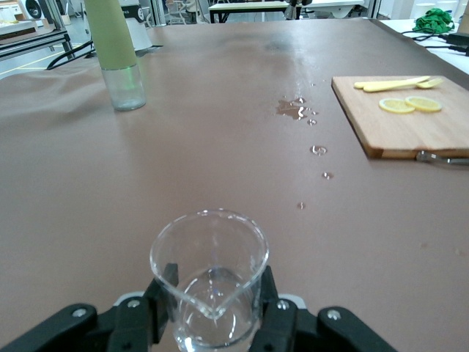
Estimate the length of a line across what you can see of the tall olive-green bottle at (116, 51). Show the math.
Actual span ≈ 6.6 cm
Edge pixels: (98, 58), (132, 47)
Span in the image = √((132 - 98)² + (58 - 47)²) = 36 px
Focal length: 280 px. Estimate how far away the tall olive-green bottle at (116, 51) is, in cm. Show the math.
Distance from the camera = focal length · actual span / span in the image = 280 · 6.6 / 36 = 51.3 cm
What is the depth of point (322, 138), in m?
0.446
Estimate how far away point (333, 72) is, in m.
0.726
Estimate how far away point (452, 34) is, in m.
0.965
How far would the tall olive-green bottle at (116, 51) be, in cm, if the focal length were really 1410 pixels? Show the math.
Distance from the camera = focal length · actual span / span in the image = 1410 · 6.6 / 36 = 258.5 cm
